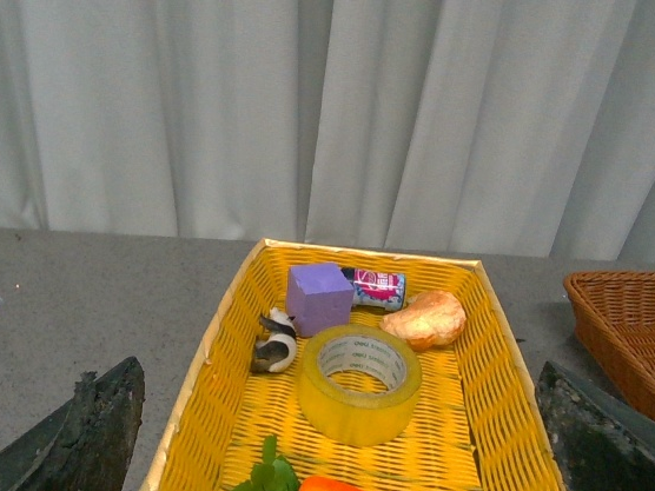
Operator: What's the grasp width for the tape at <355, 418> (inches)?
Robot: The tape at <355, 418>: about 4.0in.
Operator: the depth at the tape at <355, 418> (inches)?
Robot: Maybe 15.6in.
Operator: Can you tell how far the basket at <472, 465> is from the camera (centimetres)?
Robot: Around 40.3cm.
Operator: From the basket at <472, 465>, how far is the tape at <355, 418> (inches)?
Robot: That's roughly 4.4in.
